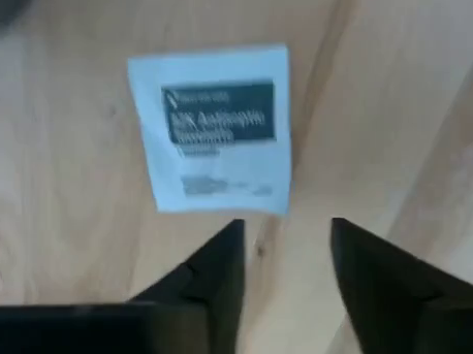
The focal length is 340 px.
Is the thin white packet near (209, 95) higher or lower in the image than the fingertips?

In the image, the thin white packet near (209, 95) appears higher than the fingertips.

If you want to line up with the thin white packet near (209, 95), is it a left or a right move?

Should be left.

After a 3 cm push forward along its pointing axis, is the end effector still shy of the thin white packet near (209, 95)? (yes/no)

no

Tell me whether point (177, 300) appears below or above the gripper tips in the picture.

Point (177, 300) appears below the gripper tips in the picture.

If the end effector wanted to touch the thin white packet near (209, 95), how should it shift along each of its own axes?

Move 2.5 cm left, 4.2 cm up and 1.4 cm forward.

